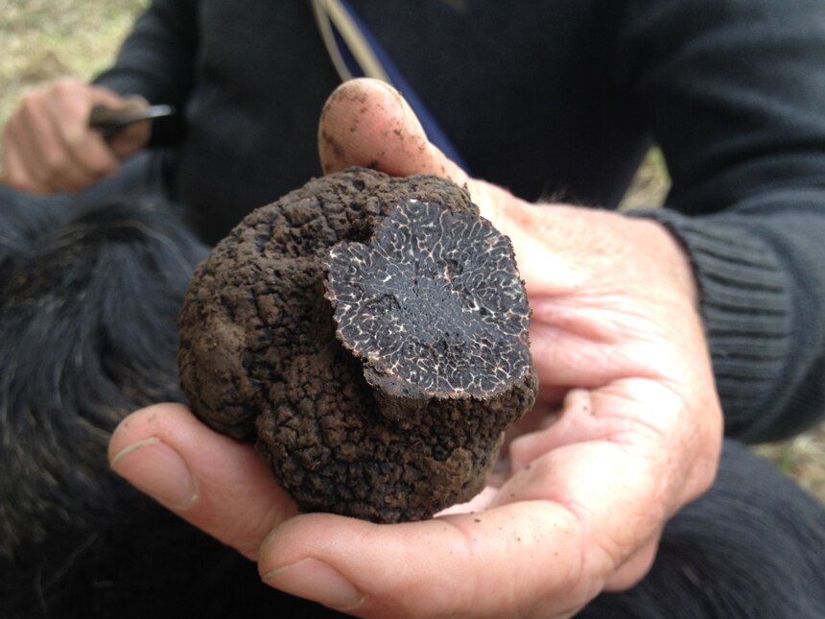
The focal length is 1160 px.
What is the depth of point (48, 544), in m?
0.245
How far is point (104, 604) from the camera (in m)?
0.247
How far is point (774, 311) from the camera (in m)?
0.313
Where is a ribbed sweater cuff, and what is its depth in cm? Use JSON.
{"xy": [737, 312], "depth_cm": 30.5}
